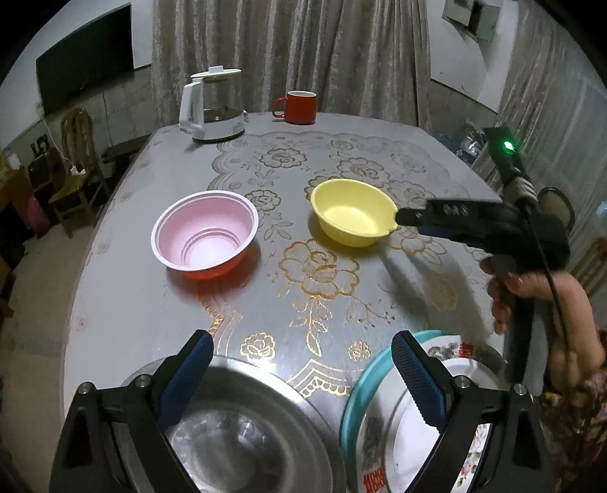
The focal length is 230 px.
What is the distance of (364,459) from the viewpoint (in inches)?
4.67

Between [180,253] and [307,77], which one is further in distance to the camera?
[307,77]

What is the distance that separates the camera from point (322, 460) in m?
0.11

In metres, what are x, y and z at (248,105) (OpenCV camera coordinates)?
(-0.383, -1.140, 1.364)

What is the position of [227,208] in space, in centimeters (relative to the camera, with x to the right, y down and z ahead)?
(-8.9, -6.6, 26.3)

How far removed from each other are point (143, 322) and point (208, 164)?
31.9 cm

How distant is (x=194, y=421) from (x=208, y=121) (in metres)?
0.53

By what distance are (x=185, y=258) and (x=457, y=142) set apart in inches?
113.33

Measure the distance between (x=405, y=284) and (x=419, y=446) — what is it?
0.19m

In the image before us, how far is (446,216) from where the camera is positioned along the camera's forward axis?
15.2 centimetres

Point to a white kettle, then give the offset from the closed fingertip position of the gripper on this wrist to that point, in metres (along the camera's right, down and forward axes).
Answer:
(212, 108), offset (-0.195, -0.377, 0.271)

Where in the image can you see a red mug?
[297,107]

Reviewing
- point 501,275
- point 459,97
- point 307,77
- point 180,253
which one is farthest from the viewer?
point 459,97

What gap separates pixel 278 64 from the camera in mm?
1168

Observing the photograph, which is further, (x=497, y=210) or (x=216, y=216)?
(x=216, y=216)

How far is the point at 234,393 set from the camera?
150 mm

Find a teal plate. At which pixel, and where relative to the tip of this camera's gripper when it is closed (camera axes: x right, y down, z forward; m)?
(354,412), offset (0.045, 0.089, 0.032)

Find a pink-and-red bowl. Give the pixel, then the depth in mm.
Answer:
[206, 233], 275 mm

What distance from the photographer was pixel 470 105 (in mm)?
1615

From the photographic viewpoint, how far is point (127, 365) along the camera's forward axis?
17.0 cm

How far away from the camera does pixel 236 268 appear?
0.840ft

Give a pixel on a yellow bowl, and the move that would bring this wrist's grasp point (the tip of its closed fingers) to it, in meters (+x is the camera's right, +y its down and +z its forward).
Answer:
(355, 212), offset (0.079, -0.111, 0.200)

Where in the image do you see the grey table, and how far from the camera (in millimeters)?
(333, 288), 253 millimeters
